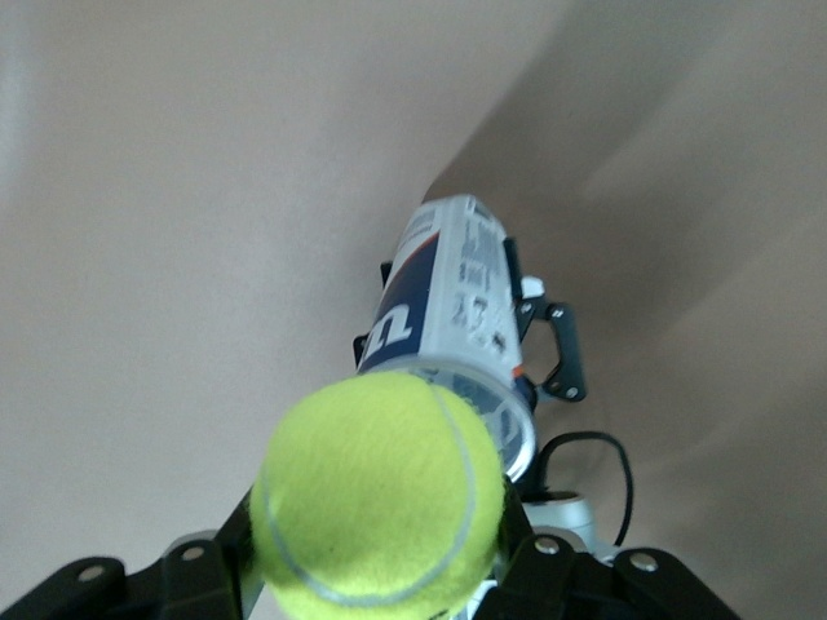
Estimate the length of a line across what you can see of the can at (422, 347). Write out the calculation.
Real span: about 6.8 cm
Edges: (362, 357), (517, 333)
Span in the image = sqrt((517 - 362)^2 + (357 - 333)^2) = 157 px
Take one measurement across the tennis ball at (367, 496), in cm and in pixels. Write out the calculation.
Real span: about 6.4 cm
Edges: (251, 496), (503, 496)
Span in the image = 503 - 251 = 252 px
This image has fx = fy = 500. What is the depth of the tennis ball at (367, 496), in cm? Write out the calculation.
Depth = focal length * real span / span in the image = 500 * 6.4 / 252 = 12.7 cm
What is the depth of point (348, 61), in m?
0.316
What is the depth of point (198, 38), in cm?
31.8
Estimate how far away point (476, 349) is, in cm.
18.2
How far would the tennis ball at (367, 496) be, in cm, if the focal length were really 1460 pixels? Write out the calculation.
Depth = focal length * real span / span in the image = 1460 * 6.4 / 252 = 37.1 cm
